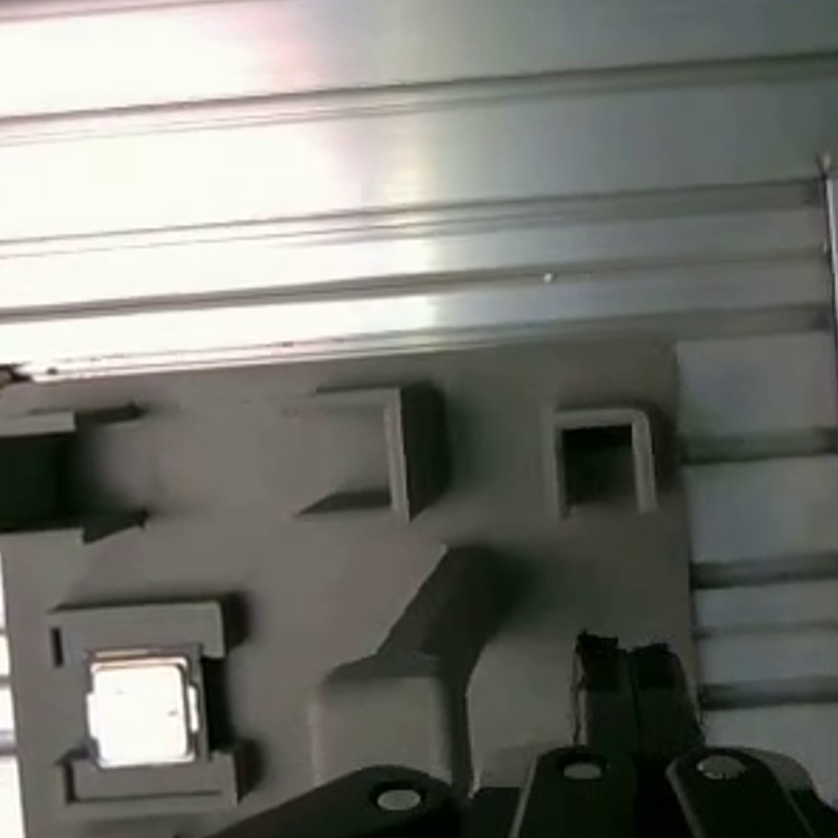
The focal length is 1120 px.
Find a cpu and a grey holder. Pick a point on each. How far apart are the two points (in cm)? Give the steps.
Cpu: at (142, 709), depth ≈ 34.1 cm
Grey holder: at (249, 486), depth ≈ 35.3 cm
Gap across the image ≈ 7.3 cm
Depth gap = 35.3 - 34.1 = 1.2 cm
Distance = √(gap across the image² + depth gap²) = √(7.3² + 1.2²) = 7.4 cm
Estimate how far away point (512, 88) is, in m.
0.35
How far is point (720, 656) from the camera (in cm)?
35.5
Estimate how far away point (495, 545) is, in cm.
35.2
